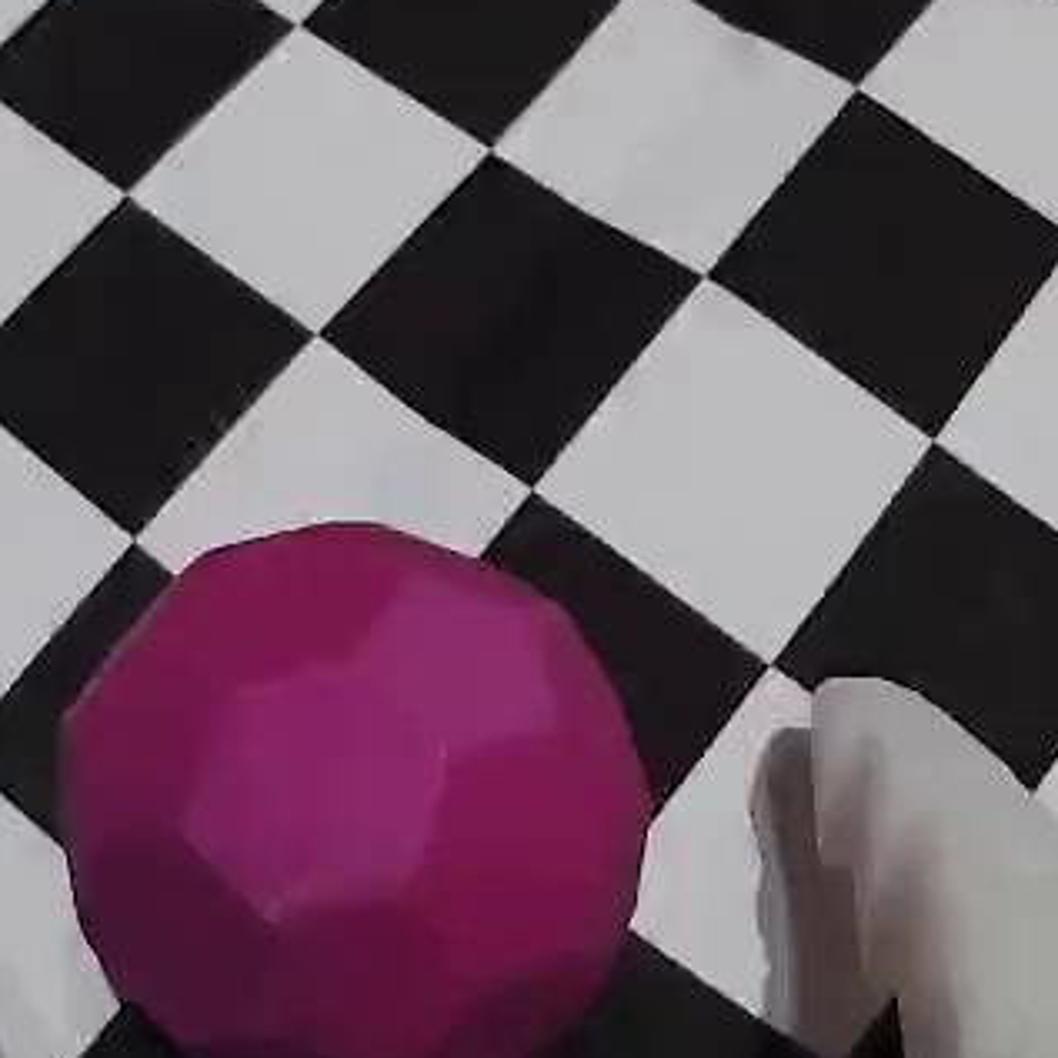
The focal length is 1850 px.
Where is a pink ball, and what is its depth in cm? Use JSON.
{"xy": [355, 802], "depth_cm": 8.7}
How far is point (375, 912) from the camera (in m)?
0.09
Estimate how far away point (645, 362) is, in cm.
13.1
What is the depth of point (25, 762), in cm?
11.7
